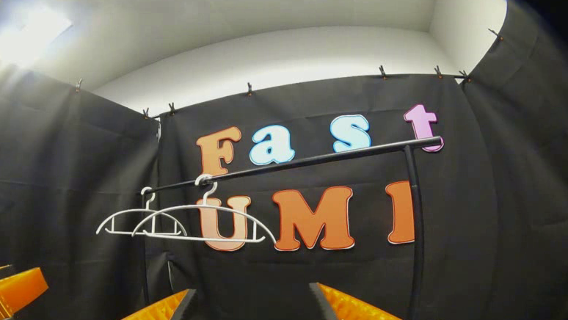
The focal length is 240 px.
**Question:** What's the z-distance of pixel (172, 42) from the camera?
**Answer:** 2.11m

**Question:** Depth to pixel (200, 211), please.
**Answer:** 1.38m

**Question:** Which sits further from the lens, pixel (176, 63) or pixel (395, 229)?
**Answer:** pixel (176, 63)

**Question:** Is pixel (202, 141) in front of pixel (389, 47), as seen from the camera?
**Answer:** yes

